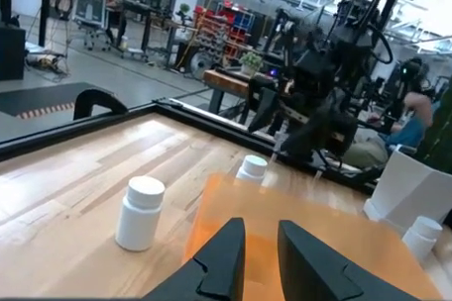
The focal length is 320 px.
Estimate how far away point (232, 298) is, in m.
0.062
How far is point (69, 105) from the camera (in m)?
3.129
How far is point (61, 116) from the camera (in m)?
2.818
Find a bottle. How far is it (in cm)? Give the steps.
Location: (139, 218)
Edges: (132, 251), (147, 176)
Size in pixels = √((147 - 132)² + (251 - 176)²) = 76 px
True size ≈ 7.9 cm
Depth = focal length · true size / size in pixels = 320 · 7.9 / 76 = 33.3 cm
